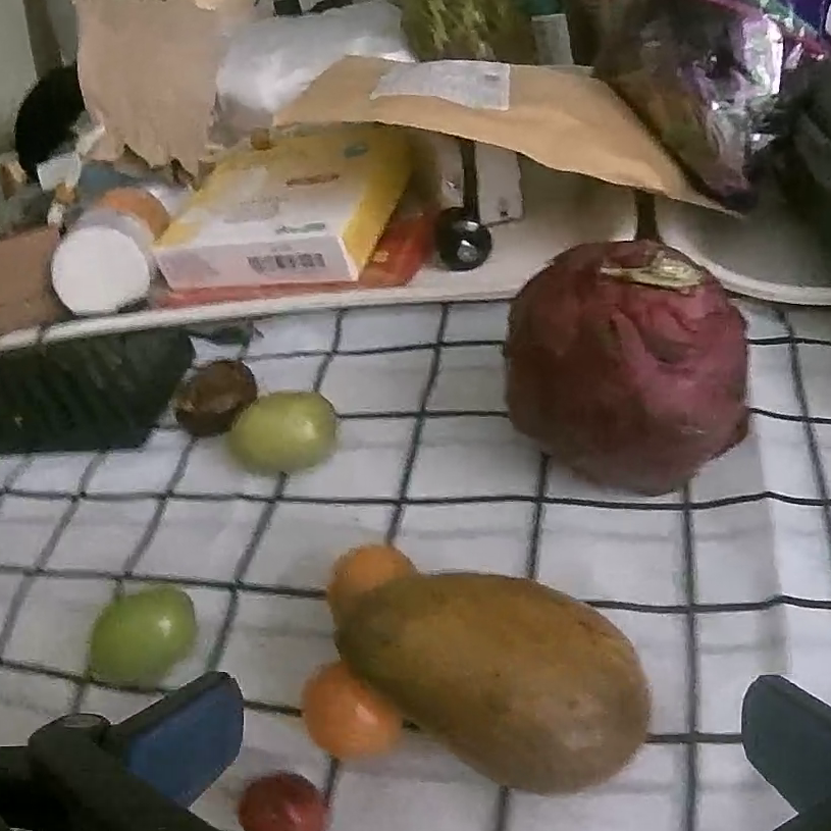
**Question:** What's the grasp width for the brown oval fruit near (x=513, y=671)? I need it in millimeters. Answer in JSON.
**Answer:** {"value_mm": 45}

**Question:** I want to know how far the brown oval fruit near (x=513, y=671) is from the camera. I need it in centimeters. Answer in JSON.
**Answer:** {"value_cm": 16.5}

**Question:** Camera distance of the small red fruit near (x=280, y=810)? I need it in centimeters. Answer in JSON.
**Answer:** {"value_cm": 17.1}

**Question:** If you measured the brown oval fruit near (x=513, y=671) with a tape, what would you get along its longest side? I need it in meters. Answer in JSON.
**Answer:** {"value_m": 0.070}

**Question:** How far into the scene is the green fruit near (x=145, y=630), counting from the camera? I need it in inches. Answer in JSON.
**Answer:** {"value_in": 8.1}

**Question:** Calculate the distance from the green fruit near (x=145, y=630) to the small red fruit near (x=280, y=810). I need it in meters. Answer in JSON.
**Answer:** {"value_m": 0.071}

